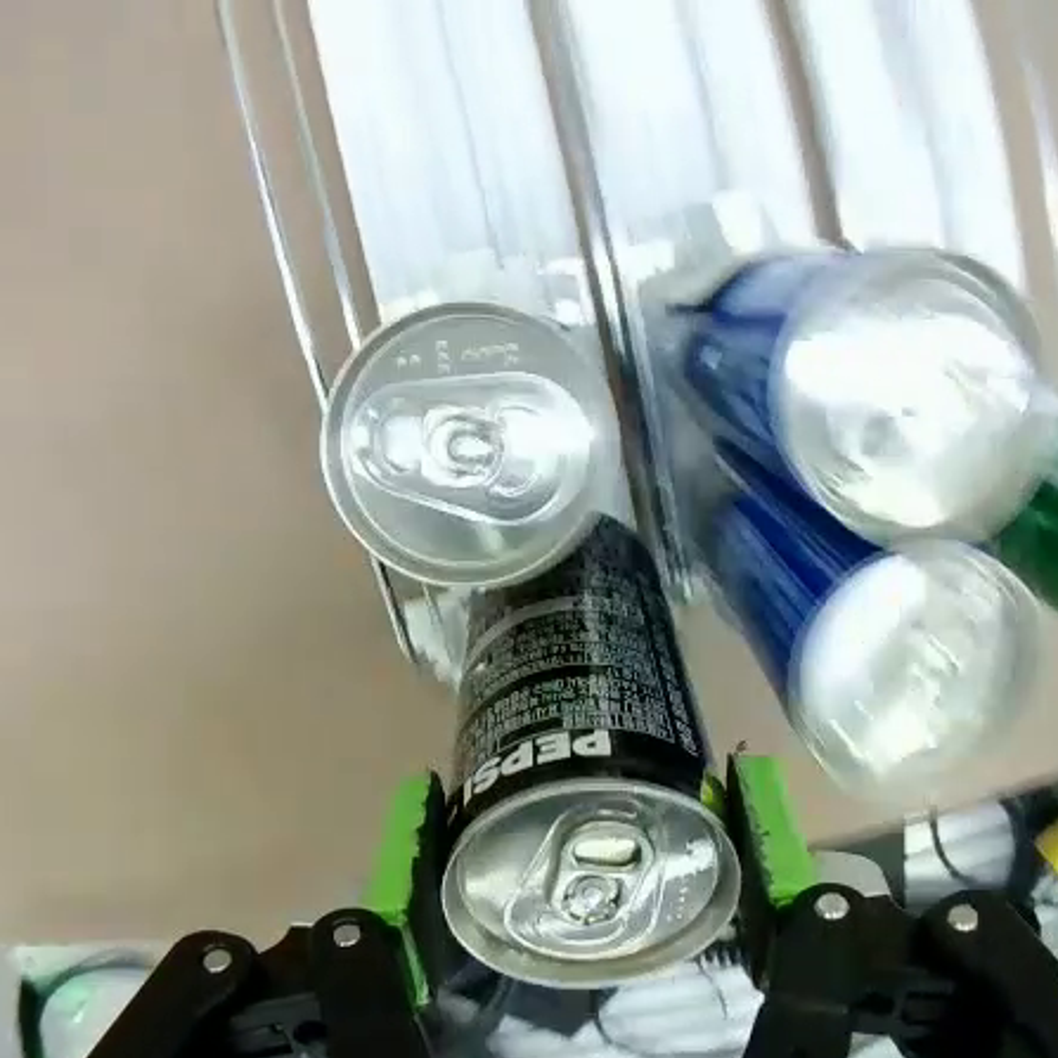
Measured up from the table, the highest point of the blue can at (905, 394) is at 0.14 m.
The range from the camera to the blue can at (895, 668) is 0.15 m.
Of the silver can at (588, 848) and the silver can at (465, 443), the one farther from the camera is the silver can at (465, 443).
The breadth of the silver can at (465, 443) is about 0.05 m.
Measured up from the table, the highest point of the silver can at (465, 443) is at 0.12 m.
